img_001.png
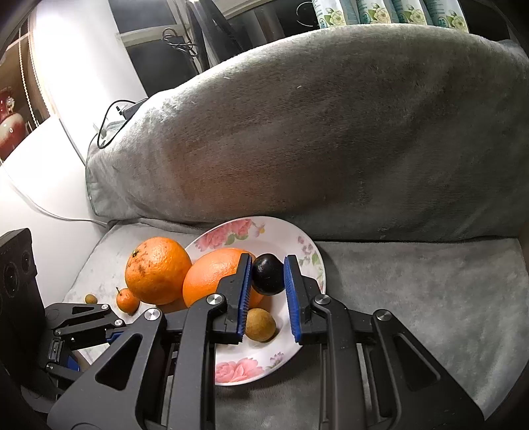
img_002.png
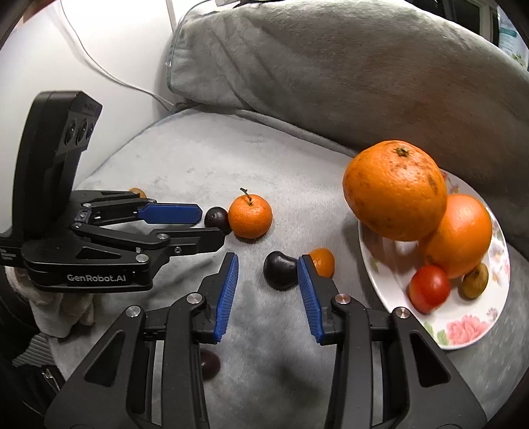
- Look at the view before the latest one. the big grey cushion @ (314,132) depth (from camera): 136 mm
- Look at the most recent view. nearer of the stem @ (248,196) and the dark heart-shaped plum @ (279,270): the dark heart-shaped plum
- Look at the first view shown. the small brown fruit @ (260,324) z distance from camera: 137 mm
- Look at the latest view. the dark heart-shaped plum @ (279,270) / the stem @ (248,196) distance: 64 mm
